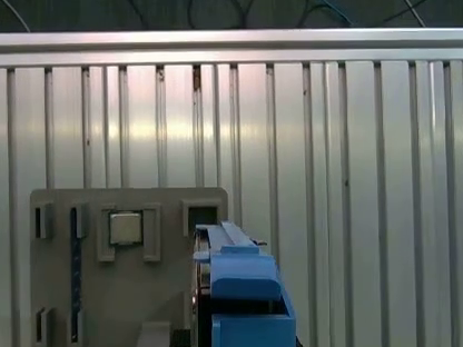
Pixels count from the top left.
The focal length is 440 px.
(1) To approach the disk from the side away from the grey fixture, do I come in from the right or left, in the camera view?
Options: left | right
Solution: right
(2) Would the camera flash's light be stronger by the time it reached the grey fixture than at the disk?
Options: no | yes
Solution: no
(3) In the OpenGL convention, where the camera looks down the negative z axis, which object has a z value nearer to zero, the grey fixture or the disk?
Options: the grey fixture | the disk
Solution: the disk
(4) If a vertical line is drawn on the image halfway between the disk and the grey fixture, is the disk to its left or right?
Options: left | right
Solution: right
